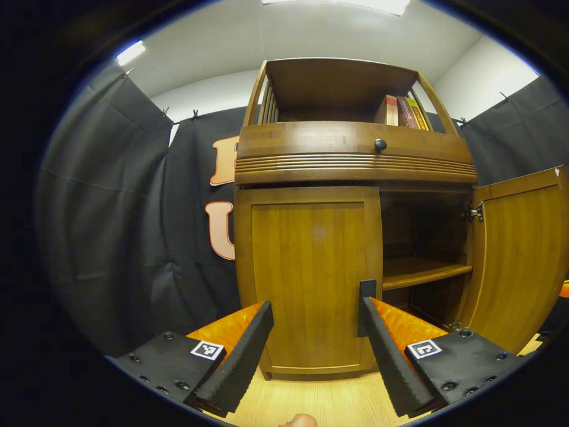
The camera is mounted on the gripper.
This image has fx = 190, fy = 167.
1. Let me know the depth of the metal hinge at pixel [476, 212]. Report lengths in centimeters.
27.1 centimeters
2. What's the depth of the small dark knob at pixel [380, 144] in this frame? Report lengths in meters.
0.302 meters
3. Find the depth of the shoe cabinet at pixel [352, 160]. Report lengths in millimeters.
324 millimeters
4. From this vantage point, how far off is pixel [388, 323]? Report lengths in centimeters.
8.9 centimeters
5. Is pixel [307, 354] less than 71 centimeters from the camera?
yes
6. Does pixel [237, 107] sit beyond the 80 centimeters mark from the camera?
yes
